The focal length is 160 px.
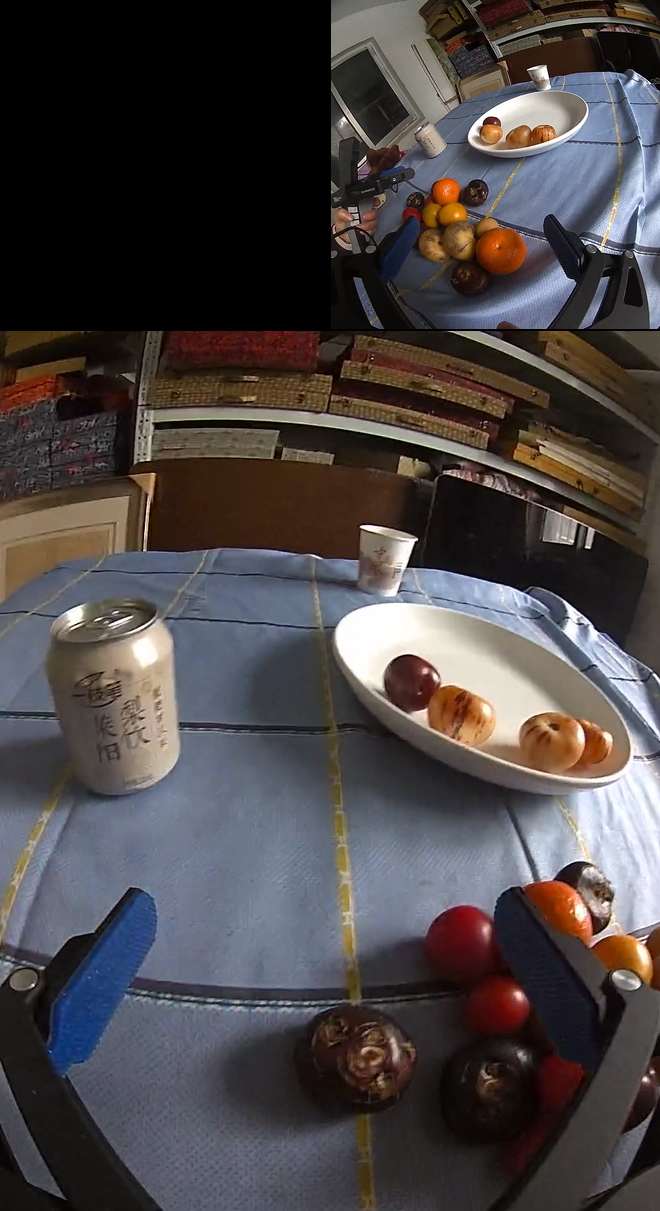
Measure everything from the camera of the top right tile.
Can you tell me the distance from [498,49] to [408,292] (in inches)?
64.51

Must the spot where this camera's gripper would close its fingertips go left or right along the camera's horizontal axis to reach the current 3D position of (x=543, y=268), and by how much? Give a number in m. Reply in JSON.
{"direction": "right", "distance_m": 0.055}

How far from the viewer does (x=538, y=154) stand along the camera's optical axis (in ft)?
0.814

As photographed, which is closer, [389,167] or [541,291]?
[541,291]

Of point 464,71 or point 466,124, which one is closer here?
point 466,124

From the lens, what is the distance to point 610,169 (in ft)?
0.547

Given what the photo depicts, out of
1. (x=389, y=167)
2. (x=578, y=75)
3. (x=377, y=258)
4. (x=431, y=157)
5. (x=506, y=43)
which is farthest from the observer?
(x=506, y=43)

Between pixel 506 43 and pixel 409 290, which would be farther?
pixel 506 43

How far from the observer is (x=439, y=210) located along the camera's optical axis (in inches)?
7.67

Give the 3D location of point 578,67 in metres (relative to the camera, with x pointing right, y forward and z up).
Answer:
(0.667, 0.920, 0.765)

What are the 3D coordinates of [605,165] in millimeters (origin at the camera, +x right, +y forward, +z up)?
(151, 175, 0)

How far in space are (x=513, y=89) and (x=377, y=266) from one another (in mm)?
692

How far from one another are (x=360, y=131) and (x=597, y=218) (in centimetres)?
159.2

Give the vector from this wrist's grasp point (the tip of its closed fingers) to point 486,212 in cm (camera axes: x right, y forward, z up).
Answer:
(-0.2, 7.8, -2.2)

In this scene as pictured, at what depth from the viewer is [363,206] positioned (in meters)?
0.194

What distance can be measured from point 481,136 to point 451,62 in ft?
5.791

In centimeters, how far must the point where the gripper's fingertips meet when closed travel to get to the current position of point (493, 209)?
8.0

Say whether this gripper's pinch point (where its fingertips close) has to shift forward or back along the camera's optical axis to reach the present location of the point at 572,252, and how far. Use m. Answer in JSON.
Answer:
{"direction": "back", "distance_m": 0.058}

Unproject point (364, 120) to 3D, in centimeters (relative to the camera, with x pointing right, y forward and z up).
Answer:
(-118.2, 100.8, 42.8)

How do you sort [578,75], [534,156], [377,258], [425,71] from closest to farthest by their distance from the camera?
[377,258] < [534,156] < [578,75] < [425,71]

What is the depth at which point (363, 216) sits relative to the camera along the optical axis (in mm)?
190

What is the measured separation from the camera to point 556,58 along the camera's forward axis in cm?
97.1

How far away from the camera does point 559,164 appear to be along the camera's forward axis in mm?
216

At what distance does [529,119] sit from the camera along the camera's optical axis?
34.2 centimetres

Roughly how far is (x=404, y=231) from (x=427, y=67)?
5.832 ft

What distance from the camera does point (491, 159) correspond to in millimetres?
290

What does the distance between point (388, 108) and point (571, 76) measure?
1.522m
